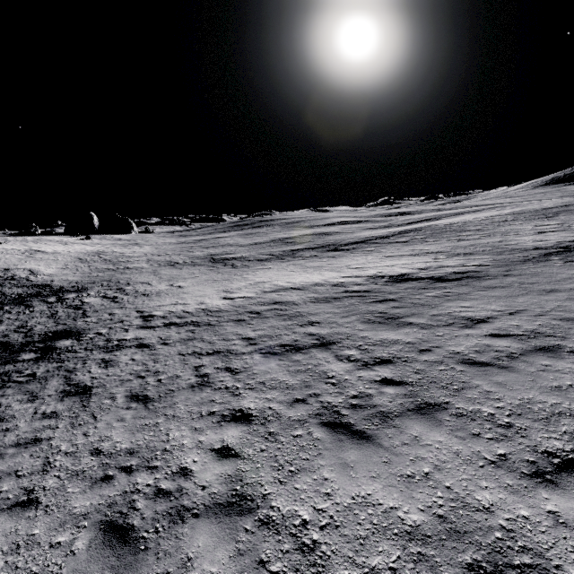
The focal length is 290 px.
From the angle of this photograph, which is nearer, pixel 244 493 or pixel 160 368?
pixel 244 493

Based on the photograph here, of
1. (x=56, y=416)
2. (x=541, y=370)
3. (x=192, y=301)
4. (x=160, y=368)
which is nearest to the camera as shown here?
(x=541, y=370)

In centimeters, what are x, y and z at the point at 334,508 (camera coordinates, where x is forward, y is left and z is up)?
(431, -71, -332)

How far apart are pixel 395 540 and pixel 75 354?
13.5 m

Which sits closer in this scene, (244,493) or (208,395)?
(244,493)

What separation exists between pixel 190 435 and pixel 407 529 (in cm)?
447

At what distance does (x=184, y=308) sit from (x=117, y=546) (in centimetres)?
1341

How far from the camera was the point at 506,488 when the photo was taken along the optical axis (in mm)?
4203

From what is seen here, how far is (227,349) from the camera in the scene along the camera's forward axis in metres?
10.5

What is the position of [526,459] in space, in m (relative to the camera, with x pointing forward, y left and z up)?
(4.59, -3.82, -2.76)

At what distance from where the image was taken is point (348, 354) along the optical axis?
8836mm

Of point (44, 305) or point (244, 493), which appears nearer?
point (244, 493)

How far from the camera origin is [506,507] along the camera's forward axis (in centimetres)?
396

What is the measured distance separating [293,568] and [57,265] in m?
45.4

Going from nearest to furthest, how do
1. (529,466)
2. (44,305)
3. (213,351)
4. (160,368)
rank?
(529,466) → (160,368) → (213,351) → (44,305)

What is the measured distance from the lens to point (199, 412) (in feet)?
23.3

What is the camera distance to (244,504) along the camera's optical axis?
15.0 ft

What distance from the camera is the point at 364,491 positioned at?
4.50 m

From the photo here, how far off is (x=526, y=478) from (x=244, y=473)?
14.6 feet

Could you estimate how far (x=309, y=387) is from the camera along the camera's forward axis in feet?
24.4

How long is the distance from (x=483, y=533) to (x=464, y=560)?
0.48 m

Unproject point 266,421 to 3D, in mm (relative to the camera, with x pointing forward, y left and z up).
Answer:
(6387, 449, -3004)

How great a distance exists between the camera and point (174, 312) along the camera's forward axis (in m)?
16.4
